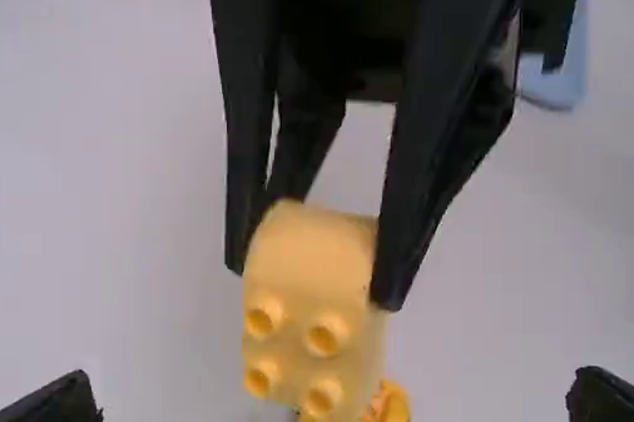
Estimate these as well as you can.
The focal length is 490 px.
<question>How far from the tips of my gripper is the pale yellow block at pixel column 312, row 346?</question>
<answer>The fingertips are 16 mm from the pale yellow block at pixel column 312, row 346.</answer>
